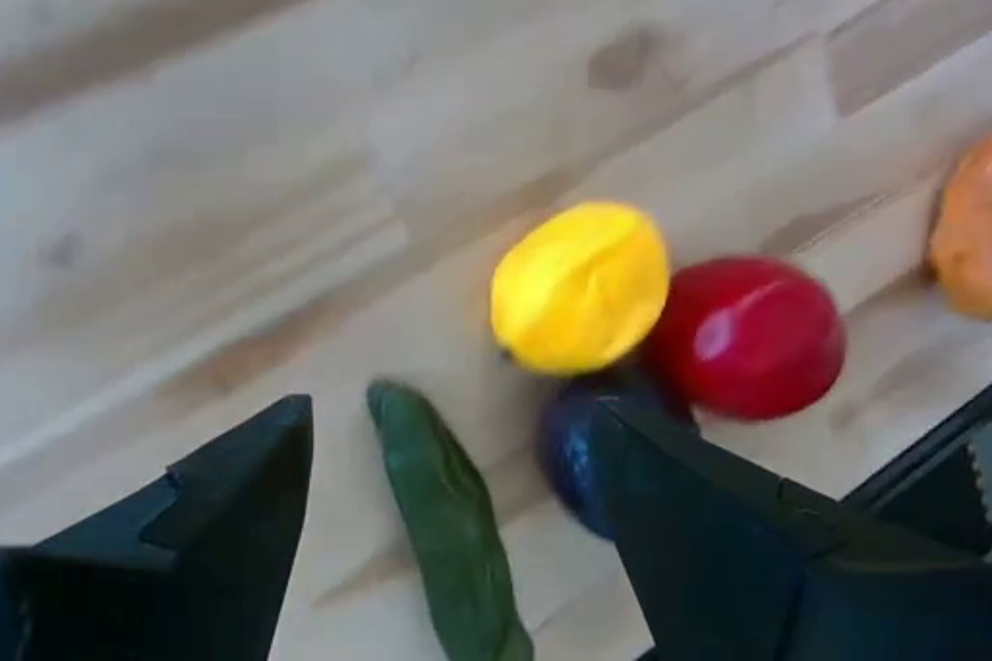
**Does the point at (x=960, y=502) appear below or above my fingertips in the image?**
Below.

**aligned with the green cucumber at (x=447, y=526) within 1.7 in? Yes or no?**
No.

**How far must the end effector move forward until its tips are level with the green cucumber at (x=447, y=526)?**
About 8.7 cm.

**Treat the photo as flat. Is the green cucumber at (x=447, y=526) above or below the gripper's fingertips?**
Below.

